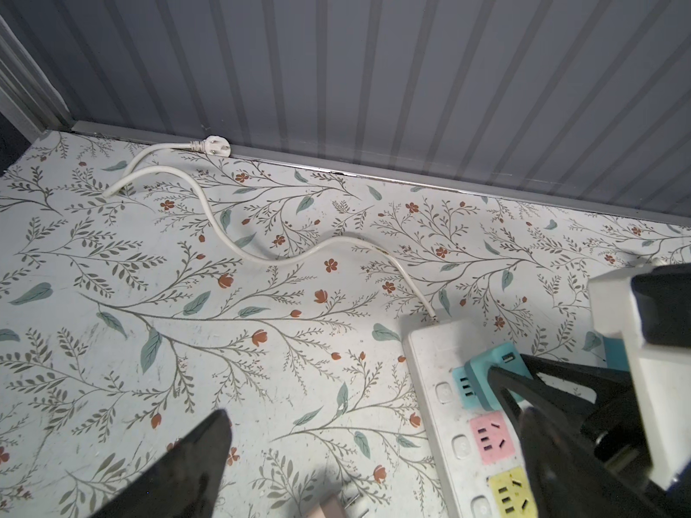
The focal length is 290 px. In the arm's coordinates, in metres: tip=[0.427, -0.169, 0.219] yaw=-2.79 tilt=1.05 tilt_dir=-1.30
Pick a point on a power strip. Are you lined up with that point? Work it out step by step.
Power strip: pixel (439, 348)
Spot straight below the gripper: (338, 451)
Offset right in the picture ≈ 0.094 m
Offset up in the picture ≈ 0.082 m
Picture right, in the arm's axes = (cos(yaw), sin(yaw)) = (cos(-2.79), sin(-2.79)) = (-0.939, -0.344)
Picture up, in the arm's axes = (-sin(yaw), cos(yaw)) = (0.344, -0.939)
Move = offset right · picture right + offset up · picture up = 0.094 · (-0.939, -0.344) + 0.082 · (0.344, -0.939) = (-0.060, -0.109) m
New position = tip + move = (0.427, -0.169) + (-0.060, -0.109) = (0.367, -0.278) m
Length of the move = √((-0.060)² + (-0.109)²) = 0.124 m
Lined up (within 0.02 m)? 0.124 ≥ 0.02, so no
